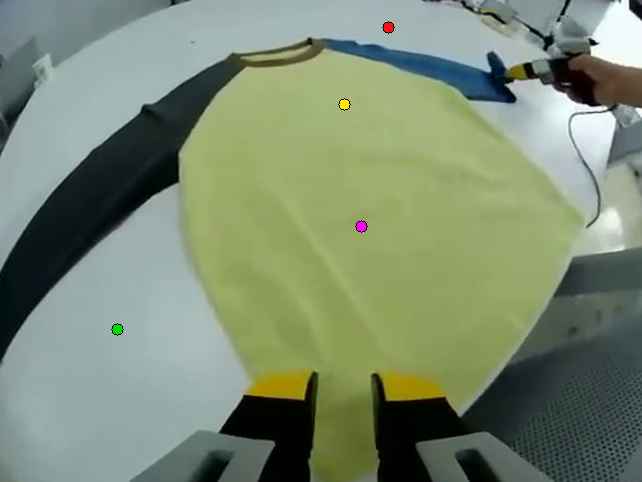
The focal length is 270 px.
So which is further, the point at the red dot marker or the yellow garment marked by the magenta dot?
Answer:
The point at the red dot marker
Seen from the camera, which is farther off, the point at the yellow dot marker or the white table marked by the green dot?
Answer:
The point at the yellow dot marker
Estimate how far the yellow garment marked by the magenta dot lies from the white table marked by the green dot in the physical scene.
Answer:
18.7 centimeters
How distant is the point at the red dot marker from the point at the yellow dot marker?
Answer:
36.4 centimeters
